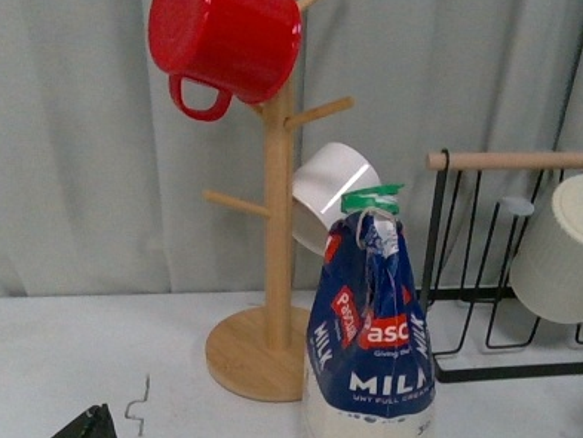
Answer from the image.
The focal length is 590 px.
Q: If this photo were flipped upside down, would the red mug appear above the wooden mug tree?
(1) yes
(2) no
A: (2)
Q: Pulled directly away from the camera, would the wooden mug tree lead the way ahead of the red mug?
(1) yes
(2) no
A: (1)
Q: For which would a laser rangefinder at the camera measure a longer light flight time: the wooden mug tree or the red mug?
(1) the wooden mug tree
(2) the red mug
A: (1)
